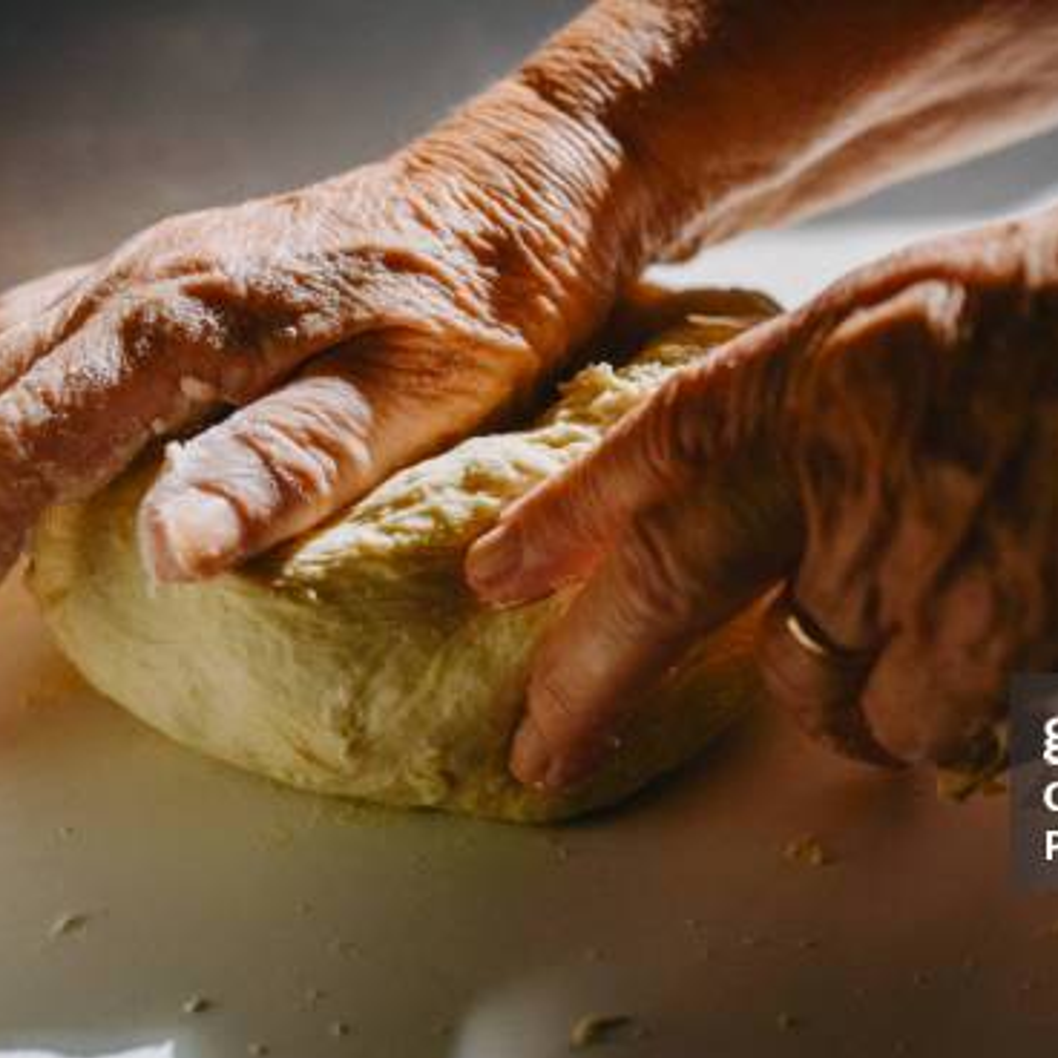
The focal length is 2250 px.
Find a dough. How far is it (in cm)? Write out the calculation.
Position in the image: (386, 619)
Endpoints: (87, 677), (743, 625)
Span in pixels = √((743 - 87)² + (677 - 625)²) = 658 px
Physical span ≈ 17.5 cm
Distance = focal length · physical span / span in pixels = 2250 · 17.5 / 658 = 59.8 cm
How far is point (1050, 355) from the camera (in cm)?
49.5
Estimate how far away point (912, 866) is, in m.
0.602
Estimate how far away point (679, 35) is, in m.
0.677
